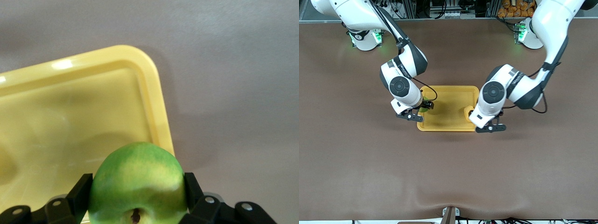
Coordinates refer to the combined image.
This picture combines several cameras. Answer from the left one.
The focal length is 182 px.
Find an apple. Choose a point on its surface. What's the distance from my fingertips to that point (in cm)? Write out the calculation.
Where the fingertips would meet: pixel (138, 178), depth ≈ 16.4 cm
Apple: pixel (138, 180), depth ≈ 12.1 cm
Ahead = object depth - fingertip depth = 12.1 - 16.4 = -4.3 cm
Right of the fingertips ≈ 0.3 cm
Down from the fingertips ≈ -1.4 cm
Straight-line distance = √(ahead² + right² + down²) = √((-4.3)² + 0.3² + (-1.4)²) = 4.5 cm
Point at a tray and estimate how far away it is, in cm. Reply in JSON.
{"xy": [70, 112], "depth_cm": 22.4}
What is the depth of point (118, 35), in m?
0.201
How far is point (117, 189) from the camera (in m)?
0.119
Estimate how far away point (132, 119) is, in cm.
22.5
